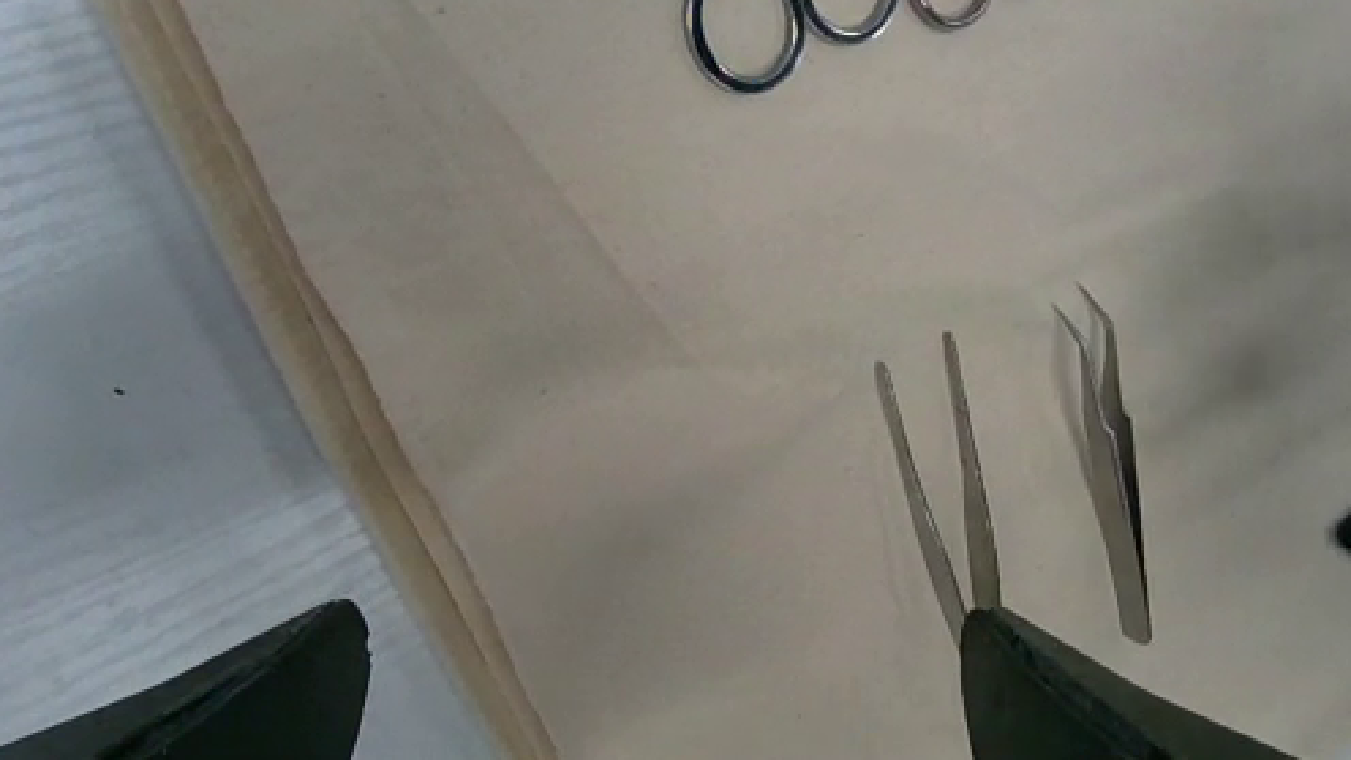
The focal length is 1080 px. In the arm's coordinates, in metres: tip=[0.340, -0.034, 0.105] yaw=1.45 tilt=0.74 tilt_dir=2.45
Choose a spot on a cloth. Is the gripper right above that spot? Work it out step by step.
Cloth: pixel (578, 295)
Where the gripper would land: (499, 479)
Offset right in the image ~ 0.019 m
Offset up in the image ~ 0.038 m
Image right, in the arm's axes = (cos(yaw), sin(yaw)) = (cos(1.45), sin(1.45)) = (0.121, 0.993)
Image up, in the arm's axes = (-sin(yaw), cos(yaw)) = (-0.993, 0.121)
Move = offset right * image right + offset up * image up = 0.019 * (0.121, 0.993) + 0.038 * (-0.993, 0.121) = (-0.035, 0.023) m
Target = tip + move = (0.340, -0.034) + (-0.035, 0.023) = (0.305, -0.011) m
Distance to move = sqrt((-0.035)**2 + 0.023**2) = 0.042 m
Lined up (within 0.02 m)? 0.042 >= 0.02, so no
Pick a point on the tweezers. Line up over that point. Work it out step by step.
Tweezers: pixel (1109, 453)
Where the gripper would land: (499, 479)
Offset right in the image ~ 0.179 m
Offset up in the image ~ -0.013 m, after correcting for the viewing angle (in raw pixels, the point is above the landing spot)
Image right, in the arm's axes = (cos(yaw), sin(yaw)) = (cos(1.45), sin(1.45)) = (0.121, 0.993)
Image up, in the arm's axes = (-sin(yaw), cos(yaw)) = (-0.993, 0.121)
Move = offset right * image right + offset up * image up = 0.179 * (0.121, 0.993) + (-0.013) * (-0.993, 0.121) = (0.035, 0.176) m
Target = tip + move = (0.340, -0.034) + (0.035, 0.176) = (0.375, 0.142) m
Distance to move = sqrt(0.035**2 + 0.176**2) = 0.179 m
Lined up before the move (within 0.02 m)? 0.179 >= 0.02, so no
